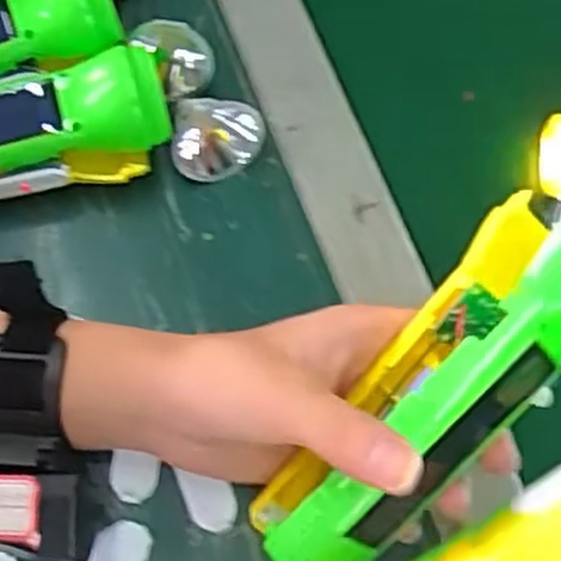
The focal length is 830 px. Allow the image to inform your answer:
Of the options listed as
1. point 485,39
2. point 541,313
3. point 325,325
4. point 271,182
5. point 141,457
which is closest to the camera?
point 541,313

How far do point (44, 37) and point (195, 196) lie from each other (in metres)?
0.10

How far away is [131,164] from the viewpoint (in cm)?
37.6

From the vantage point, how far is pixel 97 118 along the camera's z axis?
36.7 cm

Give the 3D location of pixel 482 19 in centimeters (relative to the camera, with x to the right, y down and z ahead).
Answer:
(15.2, -19.8, 64.2)

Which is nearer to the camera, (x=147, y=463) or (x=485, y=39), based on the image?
(x=147, y=463)

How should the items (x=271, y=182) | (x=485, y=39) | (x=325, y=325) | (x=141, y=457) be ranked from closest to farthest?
(x=325, y=325)
(x=141, y=457)
(x=271, y=182)
(x=485, y=39)

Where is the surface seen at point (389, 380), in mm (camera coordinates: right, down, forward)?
(40, 37, 324)

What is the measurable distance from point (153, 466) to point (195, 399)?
0.254 feet

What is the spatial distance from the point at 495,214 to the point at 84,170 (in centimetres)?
17.8

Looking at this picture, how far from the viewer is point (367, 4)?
63.9 cm

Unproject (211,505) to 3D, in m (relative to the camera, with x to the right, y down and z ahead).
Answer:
(-0.030, 0.097, 0.365)

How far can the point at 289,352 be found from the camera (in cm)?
31.0

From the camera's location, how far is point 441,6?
2.078 ft

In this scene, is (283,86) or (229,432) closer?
(229,432)

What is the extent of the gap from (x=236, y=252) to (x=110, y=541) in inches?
5.55

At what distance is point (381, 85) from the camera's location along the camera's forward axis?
70.8 centimetres

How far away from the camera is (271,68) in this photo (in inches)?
16.86

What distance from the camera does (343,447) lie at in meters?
0.27

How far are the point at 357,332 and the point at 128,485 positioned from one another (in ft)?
0.40

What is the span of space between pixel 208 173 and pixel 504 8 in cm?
34.5

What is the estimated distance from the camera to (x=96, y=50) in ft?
1.23
